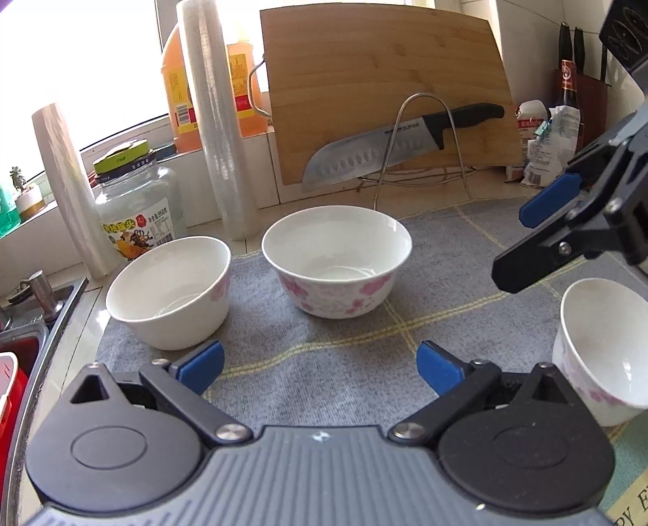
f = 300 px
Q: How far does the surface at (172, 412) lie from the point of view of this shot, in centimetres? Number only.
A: 7.1
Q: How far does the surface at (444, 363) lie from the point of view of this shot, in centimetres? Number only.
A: 10.6
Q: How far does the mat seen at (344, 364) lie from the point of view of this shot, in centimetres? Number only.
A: 19.1
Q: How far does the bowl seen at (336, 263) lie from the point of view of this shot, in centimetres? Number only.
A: 26.9
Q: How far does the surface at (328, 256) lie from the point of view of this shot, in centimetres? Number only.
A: 26.8
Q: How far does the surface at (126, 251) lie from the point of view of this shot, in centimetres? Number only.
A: 29.4
